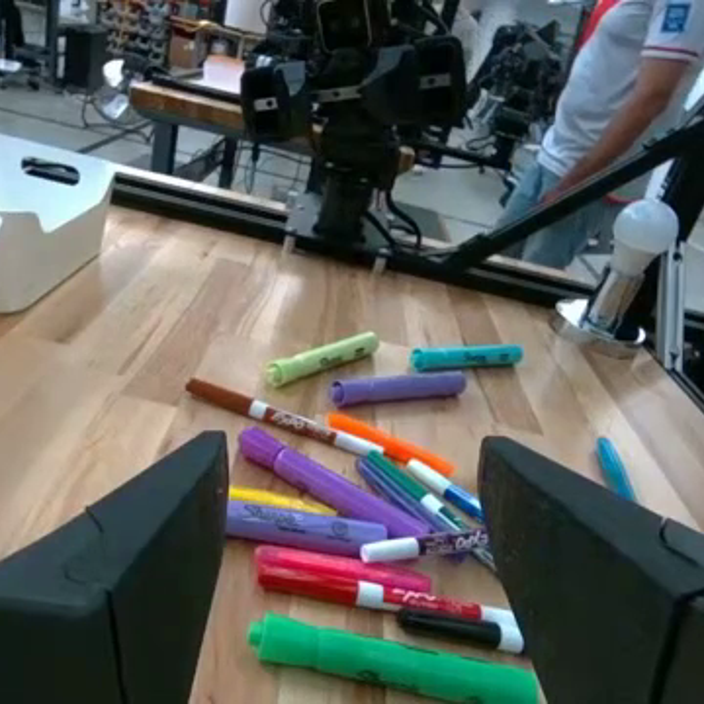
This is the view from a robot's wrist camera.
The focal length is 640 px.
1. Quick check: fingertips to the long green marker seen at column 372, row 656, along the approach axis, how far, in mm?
103 mm
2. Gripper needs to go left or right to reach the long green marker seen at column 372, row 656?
Right
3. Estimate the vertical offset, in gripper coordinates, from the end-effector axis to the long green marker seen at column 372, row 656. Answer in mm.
Down by 146 mm
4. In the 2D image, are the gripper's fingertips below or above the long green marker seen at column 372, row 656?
Above
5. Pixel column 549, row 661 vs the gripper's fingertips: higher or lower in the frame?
Lower
